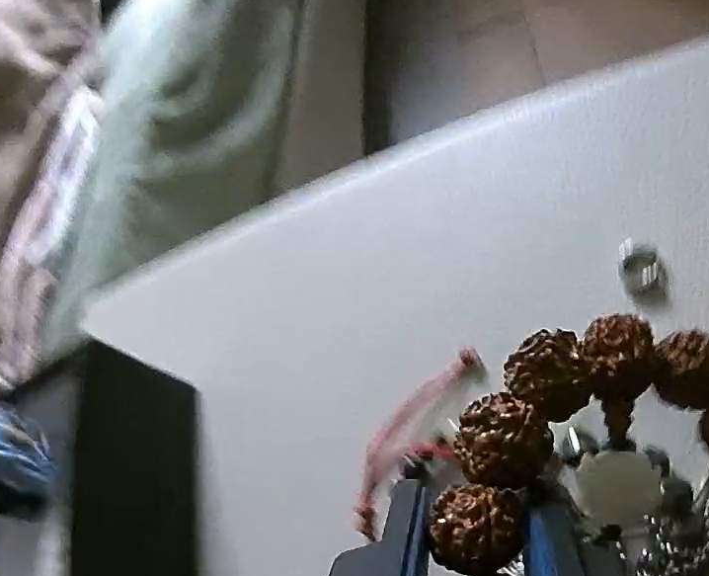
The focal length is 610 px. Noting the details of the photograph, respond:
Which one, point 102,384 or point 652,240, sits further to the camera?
point 102,384

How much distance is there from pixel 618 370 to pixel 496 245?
0.083 m

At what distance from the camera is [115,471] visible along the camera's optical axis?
0.196m

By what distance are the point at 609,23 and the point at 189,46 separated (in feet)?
2.052

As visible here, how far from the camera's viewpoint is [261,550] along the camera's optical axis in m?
0.194

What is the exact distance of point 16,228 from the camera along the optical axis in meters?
0.452

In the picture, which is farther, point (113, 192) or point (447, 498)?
point (113, 192)

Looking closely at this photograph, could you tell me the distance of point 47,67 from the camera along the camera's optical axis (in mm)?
546

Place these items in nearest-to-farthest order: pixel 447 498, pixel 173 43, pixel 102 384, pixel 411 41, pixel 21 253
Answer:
pixel 447 498 → pixel 102 384 → pixel 21 253 → pixel 173 43 → pixel 411 41

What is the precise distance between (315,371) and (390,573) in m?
0.130

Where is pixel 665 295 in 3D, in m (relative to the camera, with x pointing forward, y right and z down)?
(0.150, 0.084, 0.001)

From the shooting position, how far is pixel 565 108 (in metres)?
0.200

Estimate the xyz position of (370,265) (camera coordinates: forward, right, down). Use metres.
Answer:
(0.221, 0.006, -0.008)

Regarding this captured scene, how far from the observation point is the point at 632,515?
12.1 centimetres

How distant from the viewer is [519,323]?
6.87 inches

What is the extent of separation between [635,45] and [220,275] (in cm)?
75.1

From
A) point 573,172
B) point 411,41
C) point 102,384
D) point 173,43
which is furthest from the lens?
point 411,41

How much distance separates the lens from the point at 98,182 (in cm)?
45.8

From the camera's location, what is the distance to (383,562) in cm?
8.9

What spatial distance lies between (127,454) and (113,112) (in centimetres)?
40.5

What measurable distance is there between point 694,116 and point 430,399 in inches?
4.89

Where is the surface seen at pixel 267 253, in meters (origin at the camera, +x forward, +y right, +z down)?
(0.260, -0.038, -0.015)

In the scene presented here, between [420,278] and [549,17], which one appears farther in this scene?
[549,17]
